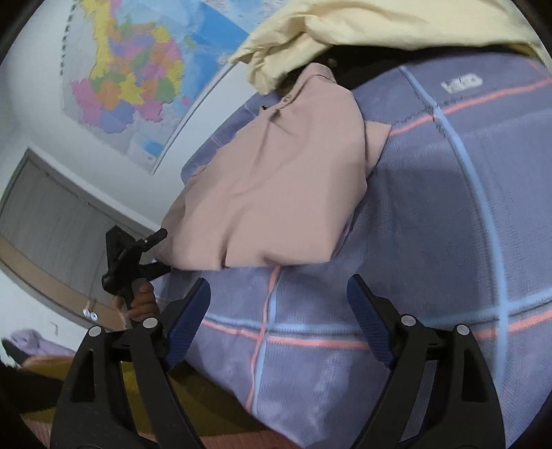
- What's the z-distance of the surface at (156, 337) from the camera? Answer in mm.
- About 64 millimeters.
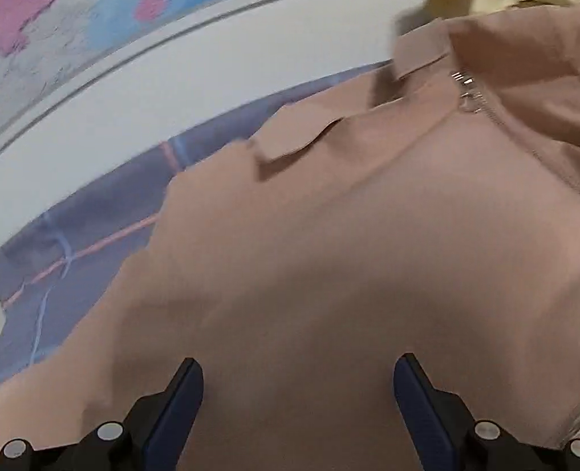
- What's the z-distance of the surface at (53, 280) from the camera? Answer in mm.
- About 311 millimeters.
